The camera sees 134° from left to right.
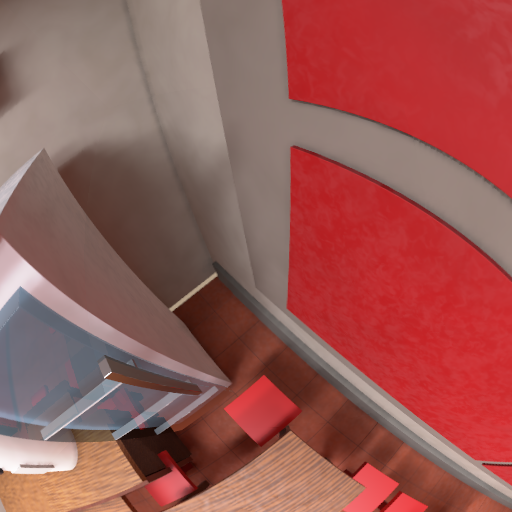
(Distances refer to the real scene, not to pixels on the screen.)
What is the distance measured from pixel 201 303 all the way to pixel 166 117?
1778 millimetres

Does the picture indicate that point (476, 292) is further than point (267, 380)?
No

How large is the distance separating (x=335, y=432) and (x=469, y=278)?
1.795 metres

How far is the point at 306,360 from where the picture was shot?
1688 millimetres

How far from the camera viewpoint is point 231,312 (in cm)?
213.1

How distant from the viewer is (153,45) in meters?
0.602

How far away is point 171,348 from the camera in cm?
86.7

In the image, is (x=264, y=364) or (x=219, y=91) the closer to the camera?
(x=219, y=91)

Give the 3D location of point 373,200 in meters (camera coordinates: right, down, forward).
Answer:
(0.238, -0.112, 0.389)

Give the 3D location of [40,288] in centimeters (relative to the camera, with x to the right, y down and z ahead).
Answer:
(-40.7, 6.1, 26.6)

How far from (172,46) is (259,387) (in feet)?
6.148

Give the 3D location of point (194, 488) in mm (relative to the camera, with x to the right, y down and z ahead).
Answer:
(-403, 1524, 802)

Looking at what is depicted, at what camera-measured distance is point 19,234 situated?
0.751ft

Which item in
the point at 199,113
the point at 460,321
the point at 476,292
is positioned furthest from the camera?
the point at 199,113

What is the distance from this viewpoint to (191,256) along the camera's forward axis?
2.029 meters

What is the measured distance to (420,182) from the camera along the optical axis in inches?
11.55

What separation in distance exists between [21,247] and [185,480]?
63.67 inches

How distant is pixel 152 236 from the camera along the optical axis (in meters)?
1.586

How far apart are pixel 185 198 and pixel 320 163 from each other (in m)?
1.389

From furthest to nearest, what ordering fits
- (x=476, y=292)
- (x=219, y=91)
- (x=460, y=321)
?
(x=219, y=91), (x=460, y=321), (x=476, y=292)

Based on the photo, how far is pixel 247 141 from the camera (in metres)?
0.595

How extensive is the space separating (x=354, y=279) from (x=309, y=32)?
61.3 cm

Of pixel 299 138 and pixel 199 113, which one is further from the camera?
pixel 199 113
